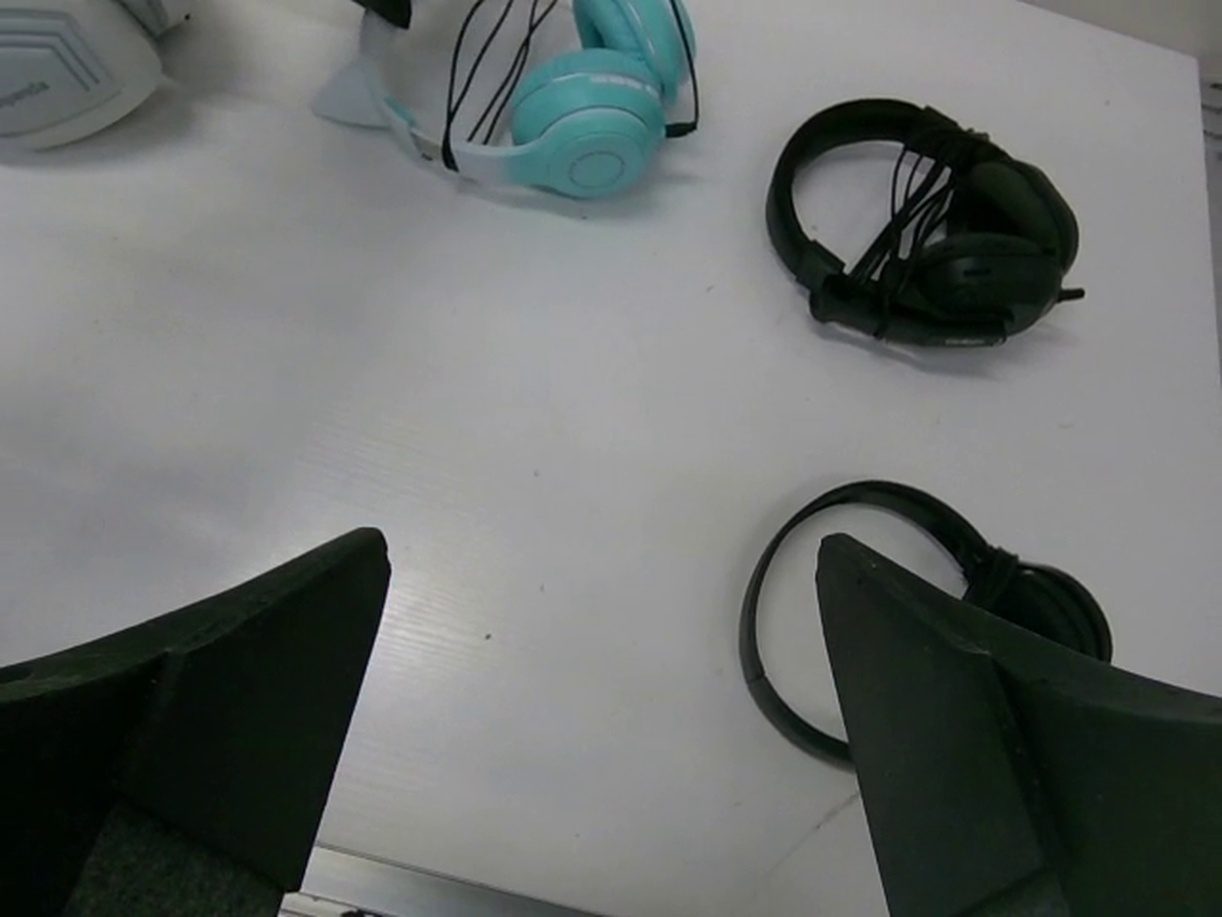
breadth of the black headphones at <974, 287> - 175 millimetres
